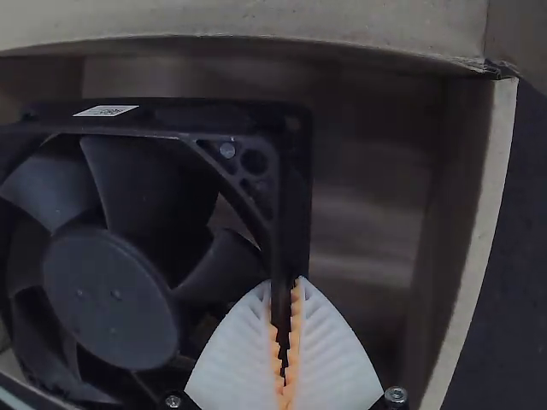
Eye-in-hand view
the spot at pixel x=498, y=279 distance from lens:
0.183 metres
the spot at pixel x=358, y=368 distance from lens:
0.108 metres
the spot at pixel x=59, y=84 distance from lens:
0.182 metres
